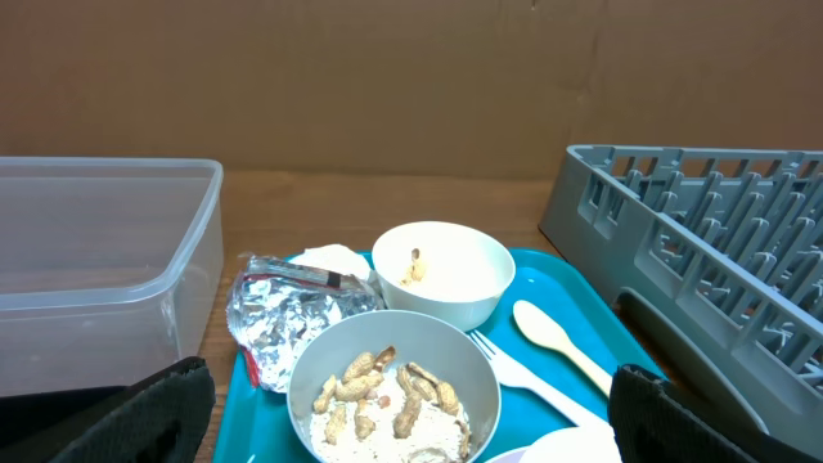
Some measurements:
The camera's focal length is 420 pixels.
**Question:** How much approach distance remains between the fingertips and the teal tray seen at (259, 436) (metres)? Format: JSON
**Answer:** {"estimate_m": 0.100}

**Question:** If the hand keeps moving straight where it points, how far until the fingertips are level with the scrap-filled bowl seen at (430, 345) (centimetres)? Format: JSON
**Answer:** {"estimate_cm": 15.2}

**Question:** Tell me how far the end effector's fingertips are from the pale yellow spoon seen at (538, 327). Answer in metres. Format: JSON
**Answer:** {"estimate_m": 0.269}

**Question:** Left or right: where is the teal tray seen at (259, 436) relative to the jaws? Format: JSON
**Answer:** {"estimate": "left"}

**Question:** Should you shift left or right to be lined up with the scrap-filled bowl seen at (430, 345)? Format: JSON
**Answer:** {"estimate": "right"}

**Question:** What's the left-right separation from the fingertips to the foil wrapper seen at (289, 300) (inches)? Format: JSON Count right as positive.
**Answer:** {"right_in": -3.3}

